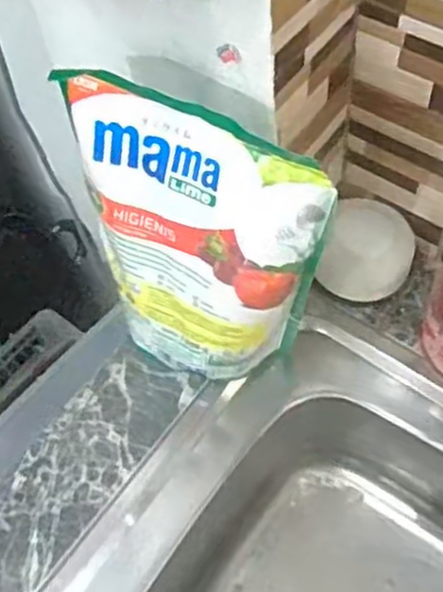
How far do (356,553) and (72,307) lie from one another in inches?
24.89

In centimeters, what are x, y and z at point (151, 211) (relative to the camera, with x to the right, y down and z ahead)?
(-4.8, -5.9, 49.7)

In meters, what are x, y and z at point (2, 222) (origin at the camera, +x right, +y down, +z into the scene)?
(-0.320, -0.109, 1.059)

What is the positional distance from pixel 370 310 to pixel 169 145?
0.857 feet

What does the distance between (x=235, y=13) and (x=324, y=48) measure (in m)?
0.087

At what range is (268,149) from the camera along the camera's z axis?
1.369 feet

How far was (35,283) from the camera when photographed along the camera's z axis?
3.660 feet

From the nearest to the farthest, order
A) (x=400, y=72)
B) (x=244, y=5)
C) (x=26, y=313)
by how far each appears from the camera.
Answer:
(x=244, y=5)
(x=400, y=72)
(x=26, y=313)

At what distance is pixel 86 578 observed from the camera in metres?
0.545

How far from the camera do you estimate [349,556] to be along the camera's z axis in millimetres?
669

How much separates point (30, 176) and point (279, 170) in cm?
72.3

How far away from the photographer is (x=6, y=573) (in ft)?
1.791

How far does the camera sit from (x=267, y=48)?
1.343 feet

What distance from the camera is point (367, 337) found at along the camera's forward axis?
0.622 m

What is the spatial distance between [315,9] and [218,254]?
0.168 metres

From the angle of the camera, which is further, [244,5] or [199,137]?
[199,137]

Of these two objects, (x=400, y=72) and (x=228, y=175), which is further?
(x=400, y=72)

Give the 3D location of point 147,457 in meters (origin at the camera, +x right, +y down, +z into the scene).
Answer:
(-0.056, 0.119, 0.584)

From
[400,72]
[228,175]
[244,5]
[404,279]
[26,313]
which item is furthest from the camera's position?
[26,313]

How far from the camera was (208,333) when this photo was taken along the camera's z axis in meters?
0.546

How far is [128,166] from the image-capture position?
489 mm

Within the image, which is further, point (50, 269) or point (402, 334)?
point (50, 269)

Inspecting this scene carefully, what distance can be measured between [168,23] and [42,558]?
382 millimetres
